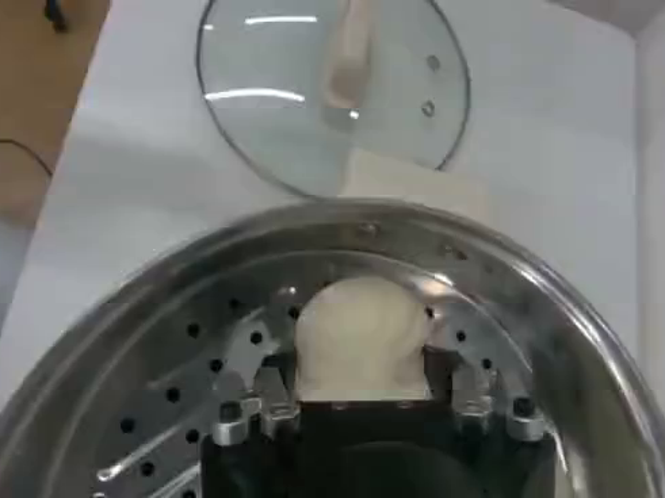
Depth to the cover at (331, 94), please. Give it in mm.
432 millimetres or so.
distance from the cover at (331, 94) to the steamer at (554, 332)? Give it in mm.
Close to 309 millimetres.
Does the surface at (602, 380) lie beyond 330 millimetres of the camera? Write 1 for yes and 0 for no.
0
